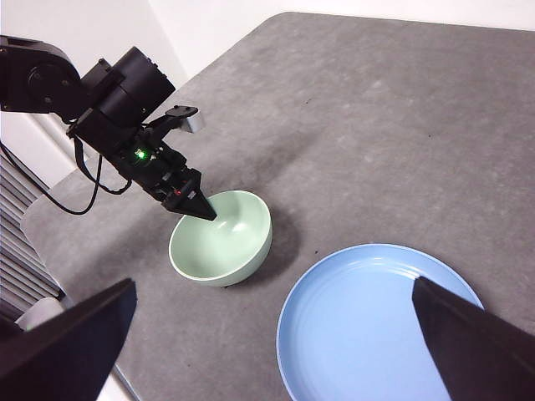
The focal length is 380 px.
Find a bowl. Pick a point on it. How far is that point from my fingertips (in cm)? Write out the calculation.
Where the fingertips would meet: at (277, 289), depth ~ 12.3 cm
Bowl: at (218, 252), depth ~ 51.0 cm
Ahead = object depth - fingertip depth = 51.0 - 12.3 = 38.7 cm
Right of the fingertips ~ -7.6 cm
Down from the fingertips ~ 4.3 cm
Total distance = sqrt(ahead**2 + right**2 + down**2) = sqrt(38.7**2 + (-7.6)**2 + 4.3**2) = 39.7 cm
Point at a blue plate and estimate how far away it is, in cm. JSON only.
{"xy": [349, 340], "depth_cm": 38.4}
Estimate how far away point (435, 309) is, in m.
0.105
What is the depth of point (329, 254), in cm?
46.3
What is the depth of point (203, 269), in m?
0.486
